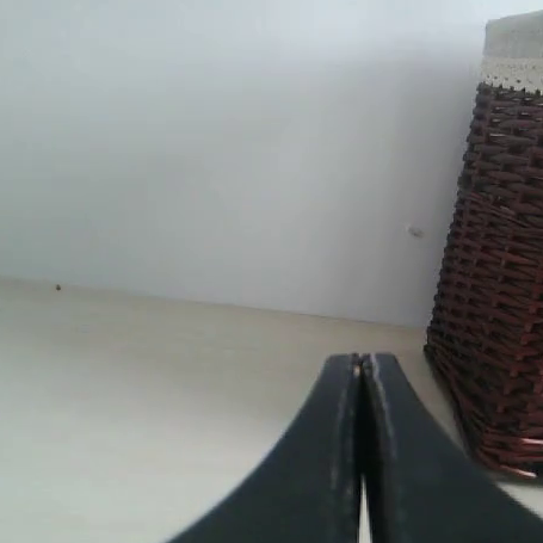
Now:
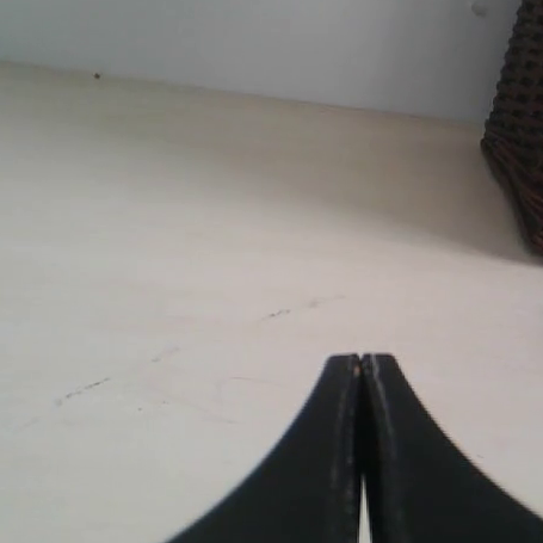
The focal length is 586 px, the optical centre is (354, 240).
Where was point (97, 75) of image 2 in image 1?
[58, 287]
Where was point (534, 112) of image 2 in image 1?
[466, 327]
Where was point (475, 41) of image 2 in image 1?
[413, 257]
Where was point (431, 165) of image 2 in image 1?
hidden
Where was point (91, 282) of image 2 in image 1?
[25, 515]
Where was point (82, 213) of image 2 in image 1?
[25, 435]
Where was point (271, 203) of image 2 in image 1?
[219, 418]
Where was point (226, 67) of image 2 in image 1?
[184, 278]
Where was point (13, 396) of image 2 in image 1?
out of view
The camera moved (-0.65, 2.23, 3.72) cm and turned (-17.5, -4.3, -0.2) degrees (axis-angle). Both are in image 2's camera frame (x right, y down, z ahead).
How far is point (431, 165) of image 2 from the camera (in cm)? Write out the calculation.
In image 1: hidden, so can't triangulate
Estimated depth ≈ 58.3 cm
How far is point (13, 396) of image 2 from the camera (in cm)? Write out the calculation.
In image 1: out of view, so can't triangulate
Estimated depth ≈ 30.1 cm
